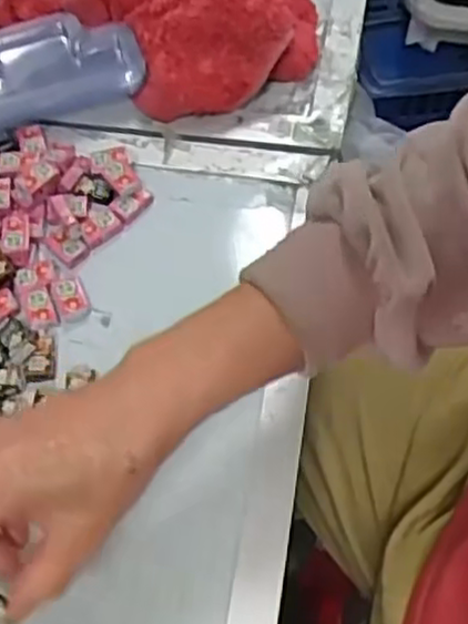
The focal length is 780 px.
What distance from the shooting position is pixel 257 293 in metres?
0.340

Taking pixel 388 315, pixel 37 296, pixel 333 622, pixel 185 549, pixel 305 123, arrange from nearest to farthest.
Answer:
pixel 388 315, pixel 185 549, pixel 37 296, pixel 305 123, pixel 333 622

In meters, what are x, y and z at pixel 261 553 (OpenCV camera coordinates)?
(0.014, 0.129, 0.416)

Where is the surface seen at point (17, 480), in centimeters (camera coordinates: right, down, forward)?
(-8.6, 6.7, 30.7)

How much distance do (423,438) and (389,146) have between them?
0.237m

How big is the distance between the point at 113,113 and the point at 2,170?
86 millimetres

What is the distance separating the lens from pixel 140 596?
39.1cm

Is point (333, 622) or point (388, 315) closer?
point (388, 315)

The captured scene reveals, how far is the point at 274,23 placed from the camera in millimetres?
504

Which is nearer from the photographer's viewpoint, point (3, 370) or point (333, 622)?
point (3, 370)

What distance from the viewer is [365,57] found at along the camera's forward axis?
87.1cm

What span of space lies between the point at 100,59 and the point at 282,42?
0.421ft

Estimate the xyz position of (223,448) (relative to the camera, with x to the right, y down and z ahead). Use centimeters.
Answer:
(-0.6, 7.5, 42.8)

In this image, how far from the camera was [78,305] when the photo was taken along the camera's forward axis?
0.461 meters

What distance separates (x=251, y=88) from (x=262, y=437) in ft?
0.757

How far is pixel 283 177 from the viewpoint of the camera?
0.509m

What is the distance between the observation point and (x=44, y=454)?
0.312 m

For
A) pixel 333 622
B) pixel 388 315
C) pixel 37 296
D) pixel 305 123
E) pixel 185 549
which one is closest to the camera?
pixel 388 315

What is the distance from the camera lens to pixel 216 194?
0.505 metres

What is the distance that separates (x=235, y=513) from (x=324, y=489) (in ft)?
0.423

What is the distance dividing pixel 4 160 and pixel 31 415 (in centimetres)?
24.3

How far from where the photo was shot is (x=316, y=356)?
13.57 inches
